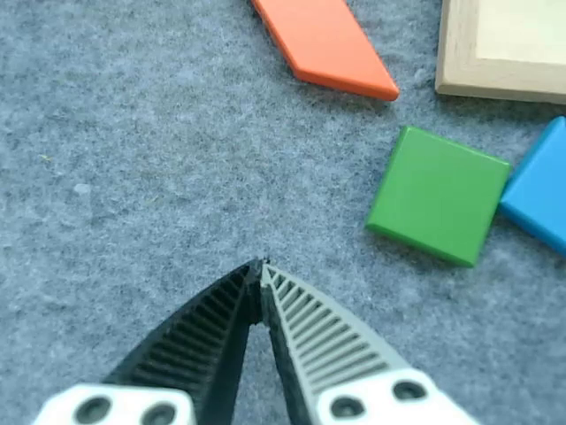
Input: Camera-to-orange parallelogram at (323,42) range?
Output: 13.1 cm
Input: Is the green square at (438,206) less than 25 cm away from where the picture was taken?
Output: yes
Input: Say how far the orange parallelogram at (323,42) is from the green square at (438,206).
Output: 6.4 cm
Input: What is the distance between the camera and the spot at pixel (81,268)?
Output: 14.1 cm
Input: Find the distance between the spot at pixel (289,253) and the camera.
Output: 13.6 cm
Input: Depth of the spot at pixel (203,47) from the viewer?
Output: 14.4 cm
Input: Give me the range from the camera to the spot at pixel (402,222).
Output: 12.4 cm
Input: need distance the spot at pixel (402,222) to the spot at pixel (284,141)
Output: 4.9 cm
